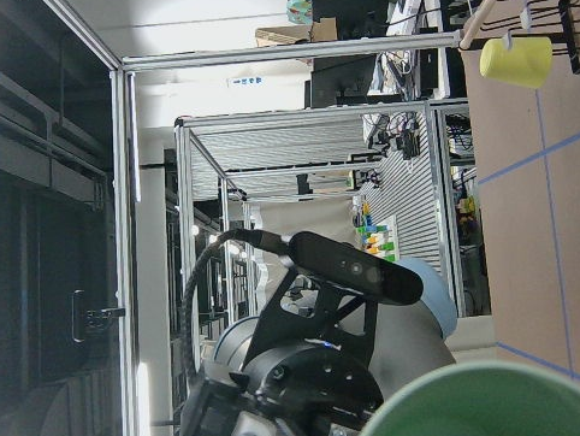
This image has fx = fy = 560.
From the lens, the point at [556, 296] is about 104.2 centimeters away.
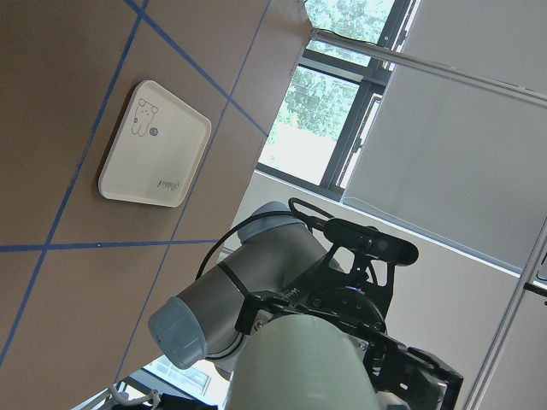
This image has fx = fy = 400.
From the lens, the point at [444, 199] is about 228.9 centimeters away.
